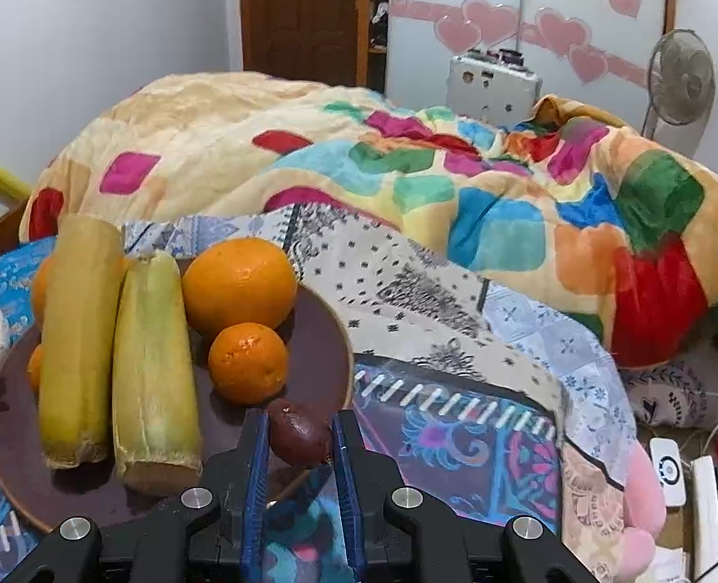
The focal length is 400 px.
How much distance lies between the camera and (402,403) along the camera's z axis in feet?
0.621

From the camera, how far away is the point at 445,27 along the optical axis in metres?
1.544

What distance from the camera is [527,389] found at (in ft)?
0.663

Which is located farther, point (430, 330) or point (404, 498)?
point (430, 330)

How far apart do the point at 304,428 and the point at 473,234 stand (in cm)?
38.1

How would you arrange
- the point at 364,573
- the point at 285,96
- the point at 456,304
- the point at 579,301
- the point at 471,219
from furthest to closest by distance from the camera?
1. the point at 285,96
2. the point at 471,219
3. the point at 579,301
4. the point at 456,304
5. the point at 364,573

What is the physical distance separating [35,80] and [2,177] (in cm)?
40.3

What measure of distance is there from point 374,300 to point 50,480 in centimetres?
25.6

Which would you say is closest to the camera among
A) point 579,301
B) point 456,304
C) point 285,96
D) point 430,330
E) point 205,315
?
point 205,315

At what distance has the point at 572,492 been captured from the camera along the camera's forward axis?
0.296 m

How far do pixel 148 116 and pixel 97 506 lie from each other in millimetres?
665

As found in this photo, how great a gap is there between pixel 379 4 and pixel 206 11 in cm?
111.8

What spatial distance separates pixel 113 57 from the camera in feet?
4.262

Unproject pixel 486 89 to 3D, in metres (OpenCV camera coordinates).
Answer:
(0.523, -0.793, 1.363)

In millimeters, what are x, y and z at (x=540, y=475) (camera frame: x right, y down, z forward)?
(90, 84, 161)

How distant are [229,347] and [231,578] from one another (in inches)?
4.59

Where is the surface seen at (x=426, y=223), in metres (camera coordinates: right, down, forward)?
(0.076, -0.075, 0.431)

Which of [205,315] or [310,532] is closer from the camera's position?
[310,532]

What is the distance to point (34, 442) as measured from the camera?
132 mm

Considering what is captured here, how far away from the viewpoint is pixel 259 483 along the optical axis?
8.0 cm

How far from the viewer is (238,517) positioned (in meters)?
0.066

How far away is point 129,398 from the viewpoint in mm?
123

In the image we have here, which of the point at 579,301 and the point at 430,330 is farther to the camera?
the point at 579,301
